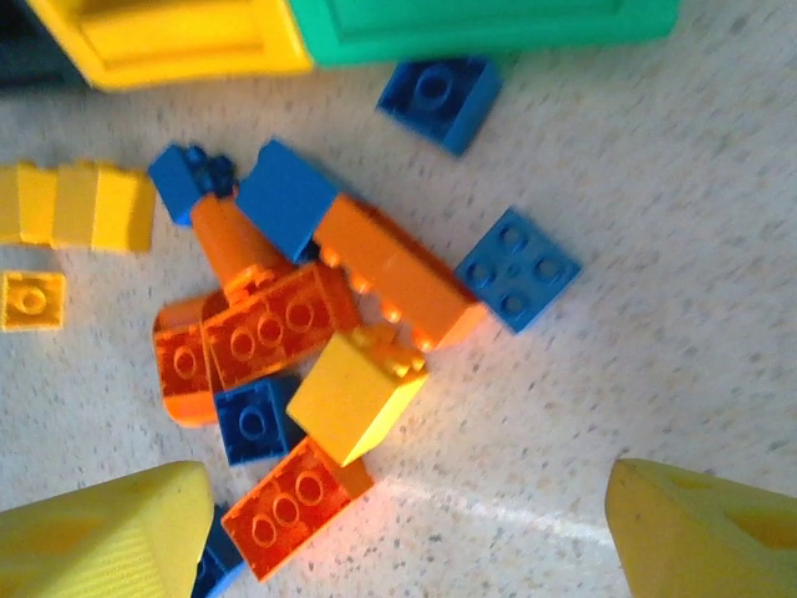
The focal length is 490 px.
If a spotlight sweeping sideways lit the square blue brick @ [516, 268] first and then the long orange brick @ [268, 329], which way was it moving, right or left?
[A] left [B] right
[A]
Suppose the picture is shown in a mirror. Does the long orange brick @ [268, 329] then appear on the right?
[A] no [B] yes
[B]
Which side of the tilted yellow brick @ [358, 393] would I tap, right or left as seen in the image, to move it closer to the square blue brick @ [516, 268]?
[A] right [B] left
[B]
